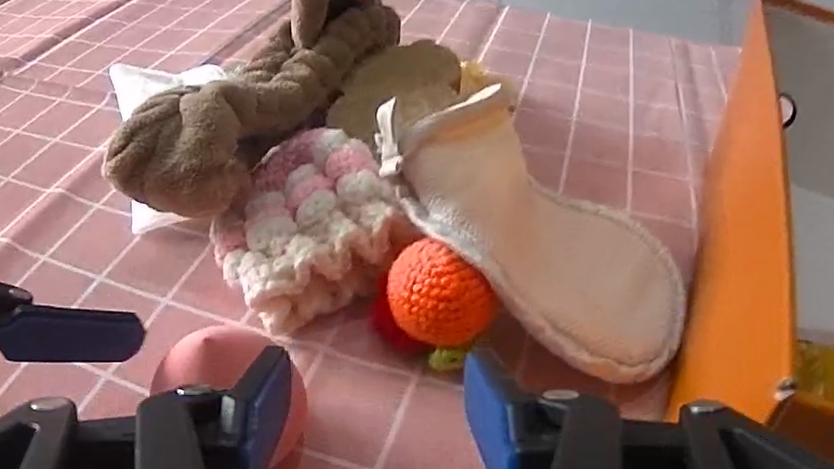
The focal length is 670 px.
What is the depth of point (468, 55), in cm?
49.4
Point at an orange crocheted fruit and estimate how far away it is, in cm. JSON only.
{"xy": [443, 302], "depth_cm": 23.0}
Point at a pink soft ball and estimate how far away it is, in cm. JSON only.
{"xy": [211, 358], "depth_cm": 19.4}
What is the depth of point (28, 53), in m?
0.502
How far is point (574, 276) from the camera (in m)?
0.288
